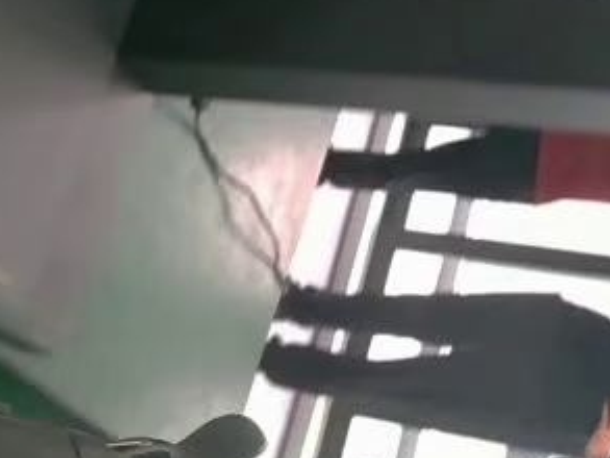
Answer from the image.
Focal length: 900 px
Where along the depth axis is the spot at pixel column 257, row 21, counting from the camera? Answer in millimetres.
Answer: Roughly 460mm.
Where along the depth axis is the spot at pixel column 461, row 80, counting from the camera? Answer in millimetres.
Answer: Roughly 413mm.
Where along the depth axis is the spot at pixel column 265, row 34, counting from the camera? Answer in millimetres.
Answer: Roughly 456mm.
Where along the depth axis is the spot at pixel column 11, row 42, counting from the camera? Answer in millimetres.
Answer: Roughly 406mm.
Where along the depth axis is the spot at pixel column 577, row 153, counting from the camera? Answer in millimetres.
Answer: Roughly 1922mm.
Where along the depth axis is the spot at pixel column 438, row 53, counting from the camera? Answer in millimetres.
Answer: Roughly 422mm.
